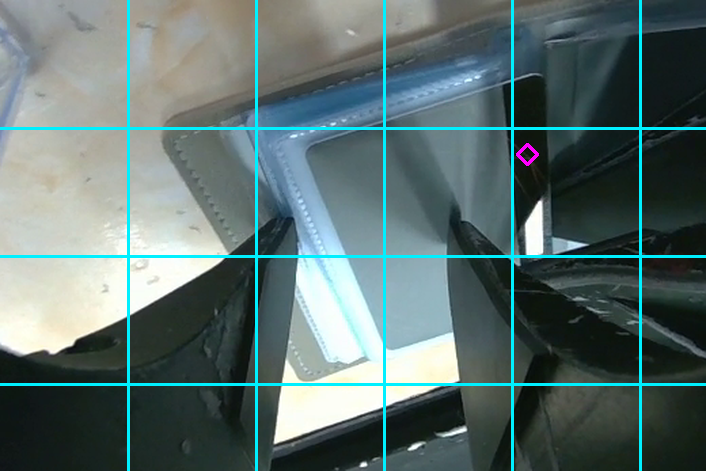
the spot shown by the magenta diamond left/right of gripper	right
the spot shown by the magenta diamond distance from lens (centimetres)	14.2
